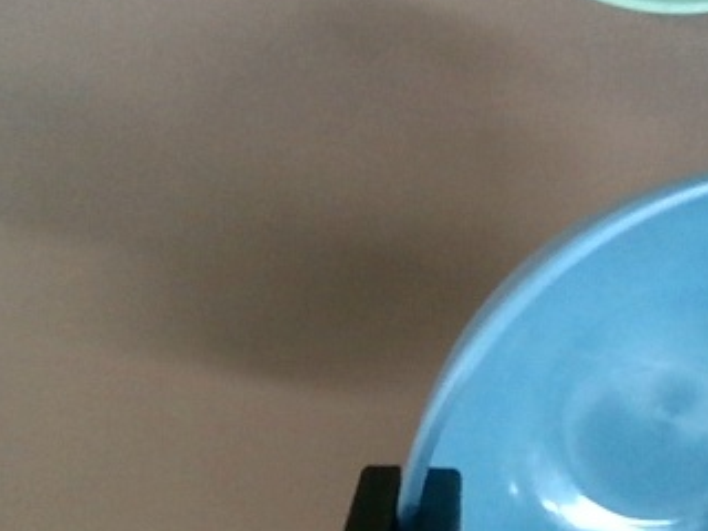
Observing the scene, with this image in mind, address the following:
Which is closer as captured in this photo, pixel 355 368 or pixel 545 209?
pixel 545 209

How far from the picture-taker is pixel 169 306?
30.4 centimetres

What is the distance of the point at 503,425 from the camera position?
7.15 inches

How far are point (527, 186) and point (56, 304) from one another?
0.164 m

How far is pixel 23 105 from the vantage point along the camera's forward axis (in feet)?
0.912

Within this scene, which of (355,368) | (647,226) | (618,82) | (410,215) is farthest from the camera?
(355,368)

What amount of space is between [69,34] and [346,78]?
0.084 metres

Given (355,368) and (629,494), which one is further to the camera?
(355,368)

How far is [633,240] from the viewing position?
0.535 ft

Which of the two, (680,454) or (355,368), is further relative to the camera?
(355,368)

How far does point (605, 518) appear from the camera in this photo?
0.197 m

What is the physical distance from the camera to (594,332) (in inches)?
7.00

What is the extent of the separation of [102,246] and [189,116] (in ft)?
0.179

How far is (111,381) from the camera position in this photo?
0.317m

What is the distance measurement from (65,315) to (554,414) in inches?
7.32

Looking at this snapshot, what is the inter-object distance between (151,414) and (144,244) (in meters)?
0.066

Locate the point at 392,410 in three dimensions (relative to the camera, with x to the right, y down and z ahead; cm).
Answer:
(1.5, 5.3, 31.8)

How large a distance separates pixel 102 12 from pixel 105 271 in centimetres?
8.6

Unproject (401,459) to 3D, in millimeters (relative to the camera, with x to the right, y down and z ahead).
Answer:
(19, 73, 327)

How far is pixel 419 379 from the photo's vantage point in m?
0.312

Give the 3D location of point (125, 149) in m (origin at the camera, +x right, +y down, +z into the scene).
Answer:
(-0.072, -0.037, 0.282)

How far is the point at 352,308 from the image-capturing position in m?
0.302

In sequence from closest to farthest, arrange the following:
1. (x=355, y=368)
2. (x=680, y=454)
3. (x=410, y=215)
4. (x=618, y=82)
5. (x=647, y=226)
(x=647, y=226)
(x=680, y=454)
(x=618, y=82)
(x=410, y=215)
(x=355, y=368)
